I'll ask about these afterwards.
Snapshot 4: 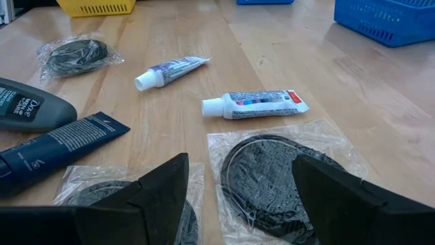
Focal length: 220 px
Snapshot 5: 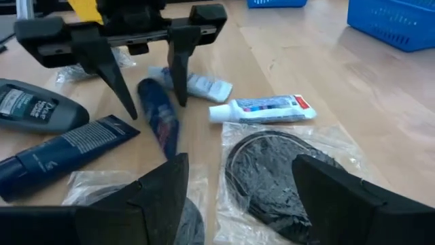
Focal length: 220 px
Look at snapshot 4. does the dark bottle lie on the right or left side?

left

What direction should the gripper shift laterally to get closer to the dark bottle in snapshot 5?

left

